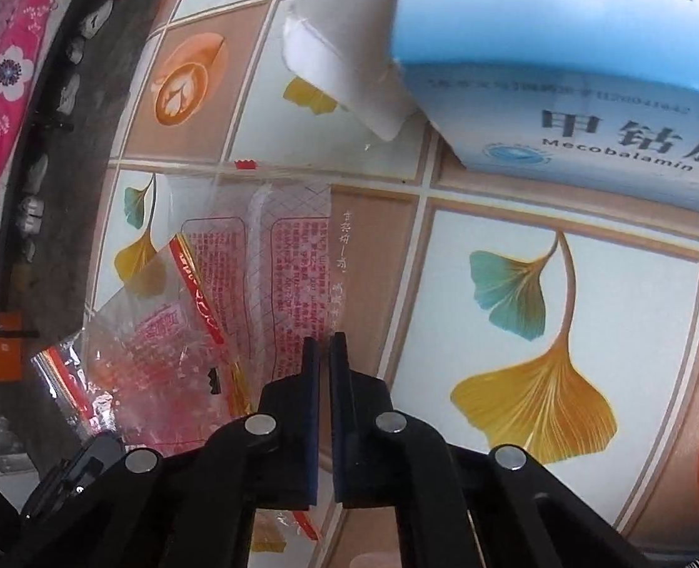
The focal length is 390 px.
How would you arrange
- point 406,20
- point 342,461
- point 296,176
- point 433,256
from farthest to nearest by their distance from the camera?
point 296,176
point 433,256
point 342,461
point 406,20

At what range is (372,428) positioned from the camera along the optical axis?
0.265 ft

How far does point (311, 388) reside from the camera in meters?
0.098

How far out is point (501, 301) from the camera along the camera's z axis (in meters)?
0.109

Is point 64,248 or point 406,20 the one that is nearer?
point 406,20

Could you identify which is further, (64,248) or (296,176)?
(64,248)

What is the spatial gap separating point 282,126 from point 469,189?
0.270 ft

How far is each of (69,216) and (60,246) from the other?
0.467 feet

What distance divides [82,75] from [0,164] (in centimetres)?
64.5

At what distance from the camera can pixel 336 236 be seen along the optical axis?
135mm

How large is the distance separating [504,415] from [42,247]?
2003 millimetres

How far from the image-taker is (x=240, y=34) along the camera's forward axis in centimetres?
16.5

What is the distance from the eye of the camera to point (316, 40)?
71mm

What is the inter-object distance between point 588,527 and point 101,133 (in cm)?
161.9

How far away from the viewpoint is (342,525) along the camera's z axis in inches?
5.03

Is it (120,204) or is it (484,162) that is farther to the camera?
(120,204)

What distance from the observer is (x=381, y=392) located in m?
0.094

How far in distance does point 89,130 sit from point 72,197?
292 mm

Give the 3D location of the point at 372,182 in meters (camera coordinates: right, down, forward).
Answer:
(0.008, -0.035, 0.129)

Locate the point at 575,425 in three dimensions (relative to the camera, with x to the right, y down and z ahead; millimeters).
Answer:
(68, 43, 96)

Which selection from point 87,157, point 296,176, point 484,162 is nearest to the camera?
point 484,162

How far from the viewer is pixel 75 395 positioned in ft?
0.561

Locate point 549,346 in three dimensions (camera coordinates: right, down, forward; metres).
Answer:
(0.059, 0.019, 0.102)
